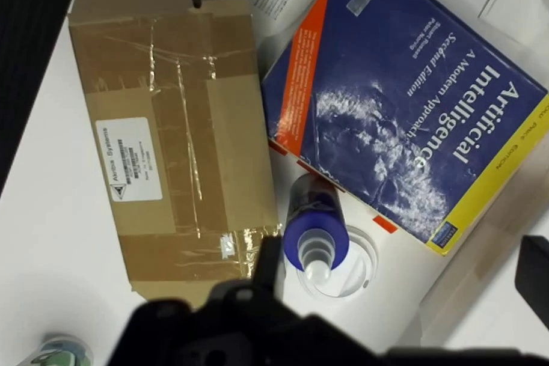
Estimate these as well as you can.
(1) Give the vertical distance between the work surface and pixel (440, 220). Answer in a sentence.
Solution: Measured up from the work surface, pixel (440, 220) is at 0.034 meters.
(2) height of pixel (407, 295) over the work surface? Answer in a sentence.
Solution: Pixel (407, 295) is 0.000 meters above the work surface.
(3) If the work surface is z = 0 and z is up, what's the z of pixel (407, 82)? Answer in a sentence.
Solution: Measured up from the work surface, pixel (407, 82) is at 0.034 meters.
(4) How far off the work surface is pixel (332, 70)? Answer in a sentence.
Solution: Measured up from the work surface, pixel (332, 70) is at 0.037 meters.
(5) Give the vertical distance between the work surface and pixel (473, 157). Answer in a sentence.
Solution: Measured up from the work surface, pixel (473, 157) is at 0.033 meters.
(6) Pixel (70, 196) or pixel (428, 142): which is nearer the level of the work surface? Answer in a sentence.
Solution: Of pixel (70, 196) and pixel (428, 142), pixel (70, 196) is lower.
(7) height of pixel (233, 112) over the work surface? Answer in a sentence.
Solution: Relative to the work surface, the height of pixel (233, 112) is 0.051 meters.
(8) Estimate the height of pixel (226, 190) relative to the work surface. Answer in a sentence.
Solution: Pixel (226, 190) is 0.053 meters above the work surface.
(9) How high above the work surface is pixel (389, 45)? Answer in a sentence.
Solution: Pixel (389, 45) is 0.035 meters above the work surface.
